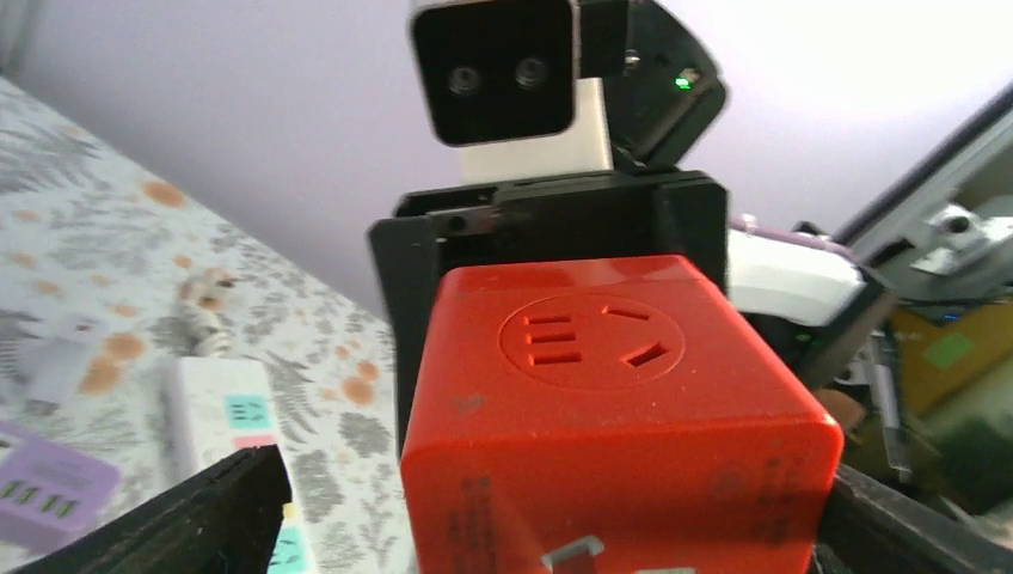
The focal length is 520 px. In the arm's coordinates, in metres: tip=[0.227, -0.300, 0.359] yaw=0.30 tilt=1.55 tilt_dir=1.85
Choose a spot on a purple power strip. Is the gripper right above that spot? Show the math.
Purple power strip: at (57, 483)
Where the gripper would land: (518, 472)
Gap right in the image ≈ -0.122 m
Gap up in the image ≈ 0.159 m (measured in the arm's xy plane; from this camera angle, the point appears below the landing spot)
Image right, in the arm's axes = (cos(yaw), sin(yaw)) = (cos(0.30), sin(0.30)) = (0.955, 0.296)
Image up, in the arm's axes = (-sin(yaw), cos(yaw)) = (-0.296, 0.955)
Move = gap right × image right + gap up × image up = -0.122 × (0.955, 0.296) + 0.159 × (-0.296, 0.955) = (-0.164, 0.116) m
Target = tip + move = (0.227, -0.300) + (-0.164, 0.116) = (0.063, -0.184) m
Distance to move = √((-0.164)² + 0.116²) = 0.201 m
Lined up (within 0.02 m)? 0.201 ≥ 0.02, so no
